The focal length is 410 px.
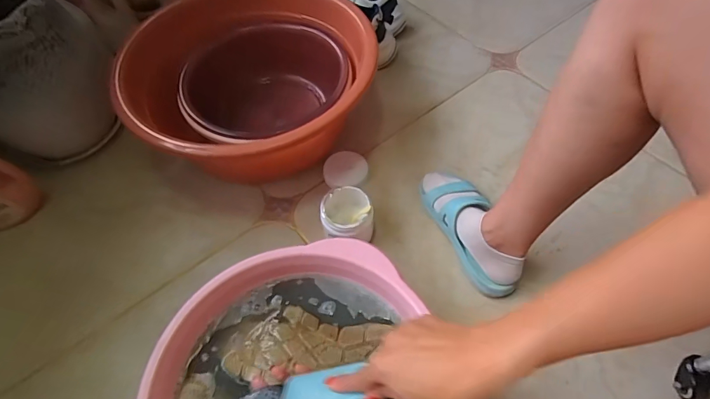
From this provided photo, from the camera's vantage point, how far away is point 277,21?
0.873 m

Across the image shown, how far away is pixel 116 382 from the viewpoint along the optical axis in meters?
0.608

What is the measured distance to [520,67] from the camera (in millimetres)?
925

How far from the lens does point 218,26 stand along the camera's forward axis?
849 millimetres

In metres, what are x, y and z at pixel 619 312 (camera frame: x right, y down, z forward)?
(0.188, 0.080, 0.294)

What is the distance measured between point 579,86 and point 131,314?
0.701 m

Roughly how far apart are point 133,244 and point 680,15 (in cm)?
79.0

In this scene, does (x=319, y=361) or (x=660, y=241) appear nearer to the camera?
(x=660, y=241)

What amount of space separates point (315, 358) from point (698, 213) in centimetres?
40.8

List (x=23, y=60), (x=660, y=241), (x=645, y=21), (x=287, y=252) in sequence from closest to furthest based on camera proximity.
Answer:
(x=660, y=241) < (x=645, y=21) < (x=287, y=252) < (x=23, y=60)

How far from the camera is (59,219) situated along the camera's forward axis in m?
0.759

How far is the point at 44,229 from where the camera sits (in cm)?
74.6

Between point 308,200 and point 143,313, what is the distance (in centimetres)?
32.7

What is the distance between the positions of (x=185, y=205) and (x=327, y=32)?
44.0 centimetres

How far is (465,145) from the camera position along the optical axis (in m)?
0.812

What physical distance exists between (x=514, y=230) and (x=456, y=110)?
0.376 m

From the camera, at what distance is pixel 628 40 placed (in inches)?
13.35

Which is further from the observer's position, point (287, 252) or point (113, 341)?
point (113, 341)

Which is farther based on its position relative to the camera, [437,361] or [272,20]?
[272,20]

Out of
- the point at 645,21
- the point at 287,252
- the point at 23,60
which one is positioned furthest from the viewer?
the point at 23,60

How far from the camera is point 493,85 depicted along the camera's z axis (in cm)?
90.0

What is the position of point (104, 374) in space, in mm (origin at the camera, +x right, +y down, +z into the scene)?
(-371, 259, 613)

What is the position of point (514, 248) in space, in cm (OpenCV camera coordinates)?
(22.5, 6.9, 58.3)
